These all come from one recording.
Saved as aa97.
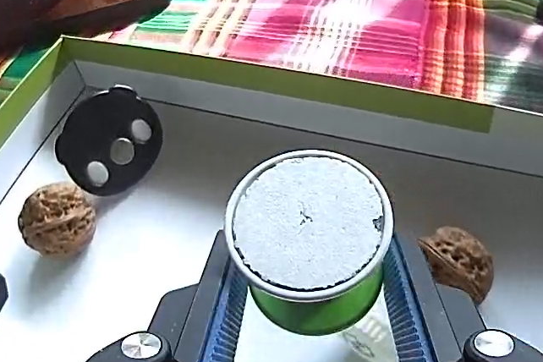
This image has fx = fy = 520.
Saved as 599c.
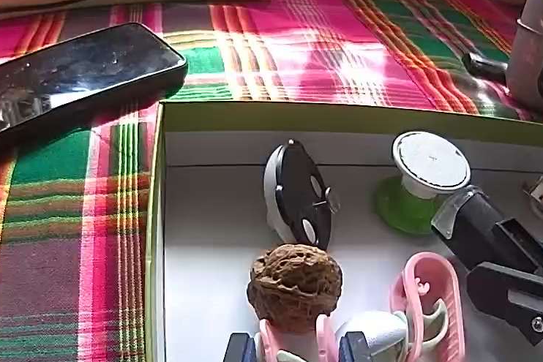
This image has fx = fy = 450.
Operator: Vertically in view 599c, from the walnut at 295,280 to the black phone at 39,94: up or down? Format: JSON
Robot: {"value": "up"}
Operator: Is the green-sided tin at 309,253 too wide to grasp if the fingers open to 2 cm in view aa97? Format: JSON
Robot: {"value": true}
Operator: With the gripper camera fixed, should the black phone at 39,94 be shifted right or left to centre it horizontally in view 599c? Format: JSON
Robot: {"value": "right"}
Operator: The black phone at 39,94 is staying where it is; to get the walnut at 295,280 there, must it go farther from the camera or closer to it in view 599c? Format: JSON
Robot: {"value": "farther"}
